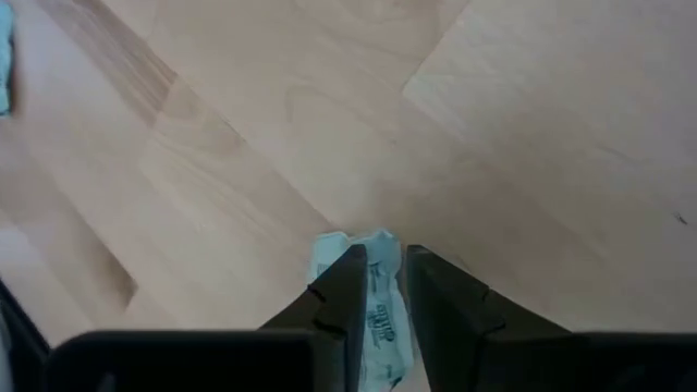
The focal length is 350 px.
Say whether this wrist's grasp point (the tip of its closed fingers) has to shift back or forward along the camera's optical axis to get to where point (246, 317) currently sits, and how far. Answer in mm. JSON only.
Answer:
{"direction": "forward", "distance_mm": 30}

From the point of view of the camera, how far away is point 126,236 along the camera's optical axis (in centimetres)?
16.1

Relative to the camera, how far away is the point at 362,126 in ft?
0.35

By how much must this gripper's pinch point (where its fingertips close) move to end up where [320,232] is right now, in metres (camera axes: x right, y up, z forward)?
(-0.021, 0.007, 0.011)

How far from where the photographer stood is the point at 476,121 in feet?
0.31

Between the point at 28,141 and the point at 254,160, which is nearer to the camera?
the point at 254,160

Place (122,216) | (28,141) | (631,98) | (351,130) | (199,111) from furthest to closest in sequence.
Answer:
(28,141) > (122,216) > (199,111) > (351,130) > (631,98)

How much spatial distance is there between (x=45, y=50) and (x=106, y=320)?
0.13 metres

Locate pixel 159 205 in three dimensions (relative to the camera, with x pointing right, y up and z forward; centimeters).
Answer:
(-8.1, -0.3, 14.9)

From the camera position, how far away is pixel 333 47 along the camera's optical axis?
0.11 m

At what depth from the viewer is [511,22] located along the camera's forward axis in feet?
0.29

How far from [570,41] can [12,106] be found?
0.812 ft

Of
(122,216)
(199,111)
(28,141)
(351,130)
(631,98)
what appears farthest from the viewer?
(28,141)

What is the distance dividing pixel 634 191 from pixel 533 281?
3.3 cm

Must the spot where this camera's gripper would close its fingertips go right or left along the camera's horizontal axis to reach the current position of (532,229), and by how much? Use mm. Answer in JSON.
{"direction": "right", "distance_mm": 38}

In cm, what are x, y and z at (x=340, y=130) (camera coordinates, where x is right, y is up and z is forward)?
(-0.3, 2.1, 11.1)

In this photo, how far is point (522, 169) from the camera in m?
0.09

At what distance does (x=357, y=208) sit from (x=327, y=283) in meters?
0.04

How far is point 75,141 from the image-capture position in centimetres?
16.5

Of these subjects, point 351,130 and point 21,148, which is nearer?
point 351,130

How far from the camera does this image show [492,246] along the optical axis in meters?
0.10

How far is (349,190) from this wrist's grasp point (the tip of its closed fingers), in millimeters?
24

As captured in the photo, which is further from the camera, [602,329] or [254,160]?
[254,160]

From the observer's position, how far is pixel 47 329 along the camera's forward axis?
200 mm

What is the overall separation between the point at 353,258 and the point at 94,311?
6.45 inches

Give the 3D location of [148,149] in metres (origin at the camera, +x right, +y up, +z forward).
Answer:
(-0.085, 0.020, 0.147)

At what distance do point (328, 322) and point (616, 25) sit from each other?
91 mm
